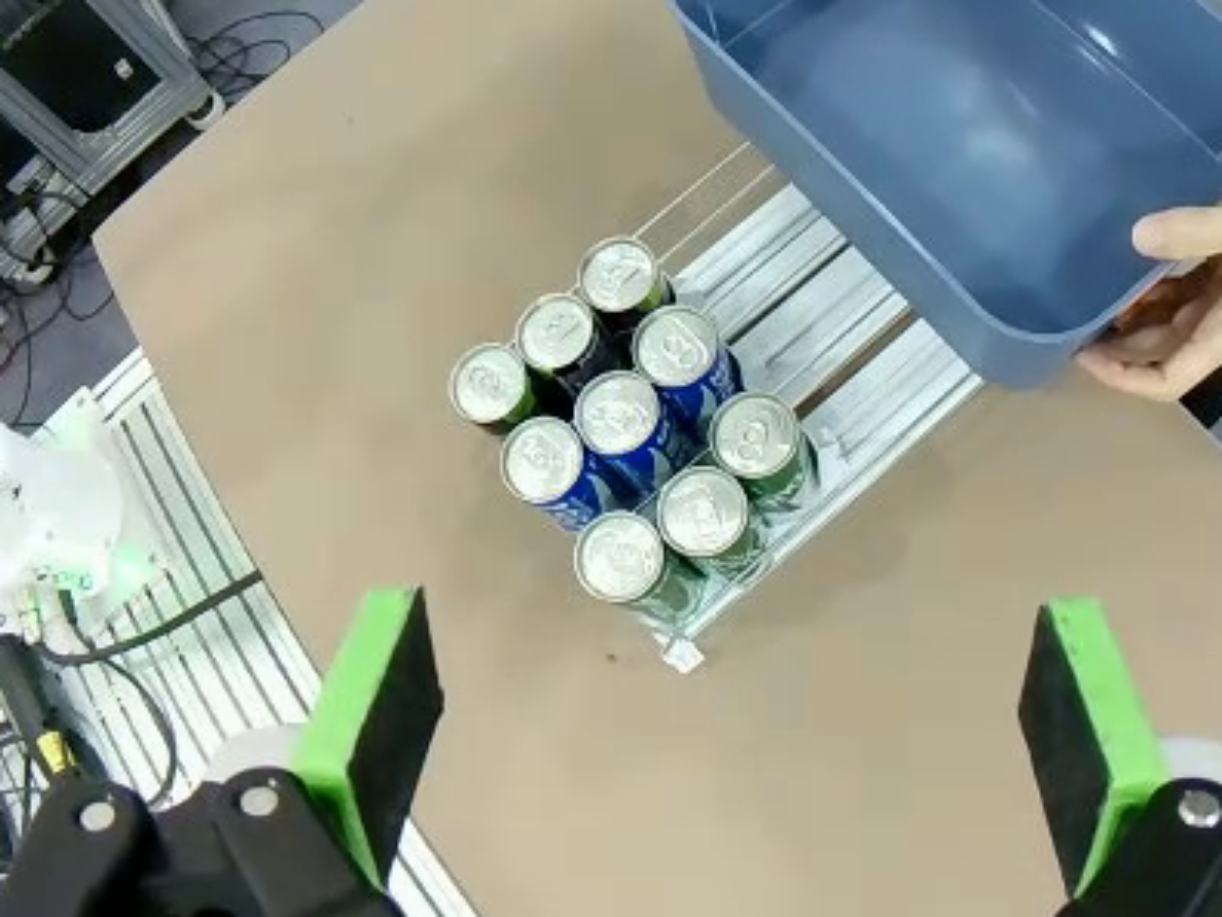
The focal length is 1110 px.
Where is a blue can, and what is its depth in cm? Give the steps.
Location: (627, 424)
Edges: (598, 455), (661, 406)
Size in the image = sqrt((661 - 598)^2 + (455 - 406)^2) = 80 px
Physical size: about 4.7 cm
Distance from the camera = focal length * physical size / size in the image = 1110 * 4.7 / 80 = 65.2 cm
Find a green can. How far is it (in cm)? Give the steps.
Location: (763, 446)
Edges: (735, 476), (796, 420)
Size in the image = sqrt((796 - 735)^2 + (476 - 420)^2) = 83 px
Physical size: about 4.7 cm
Distance from the camera = focal length * physical size / size in the image = 1110 * 4.7 / 83 = 62.9 cm
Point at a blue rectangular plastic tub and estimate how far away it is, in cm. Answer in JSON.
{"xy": [982, 84], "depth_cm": 60.1}
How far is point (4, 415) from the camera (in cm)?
194.5
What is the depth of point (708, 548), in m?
0.608
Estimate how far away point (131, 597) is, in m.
0.954
